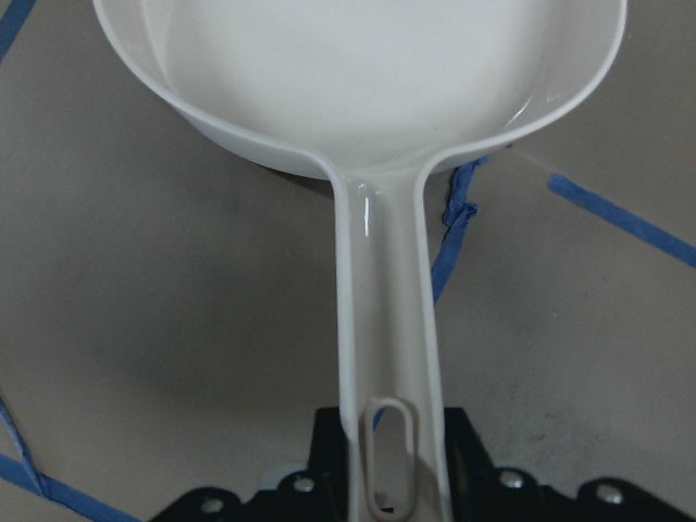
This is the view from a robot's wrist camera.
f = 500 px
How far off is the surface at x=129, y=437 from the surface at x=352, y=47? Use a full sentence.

As the crow flies, the surface at x=352, y=47 to the surface at x=129, y=437 is 20.4 cm.

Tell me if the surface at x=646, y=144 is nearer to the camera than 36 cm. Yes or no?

Yes.

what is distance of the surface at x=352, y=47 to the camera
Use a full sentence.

The camera sees the surface at x=352, y=47 at a depth of 21.4 cm.

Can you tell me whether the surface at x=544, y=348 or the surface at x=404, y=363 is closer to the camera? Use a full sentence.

In this photo, of the surface at x=544, y=348 and the surface at x=404, y=363, the one closer to the camera is the surface at x=404, y=363.

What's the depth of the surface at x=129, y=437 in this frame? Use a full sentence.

From the viewpoint of this photo, the surface at x=129, y=437 is 23.6 cm away.

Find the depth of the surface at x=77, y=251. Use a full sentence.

Looking through the camera, the surface at x=77, y=251 is about 23.8 cm away.

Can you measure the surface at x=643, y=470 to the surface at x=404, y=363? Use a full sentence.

The surface at x=404, y=363 lies at a distance from the surface at x=643, y=470 of about 18.7 cm.

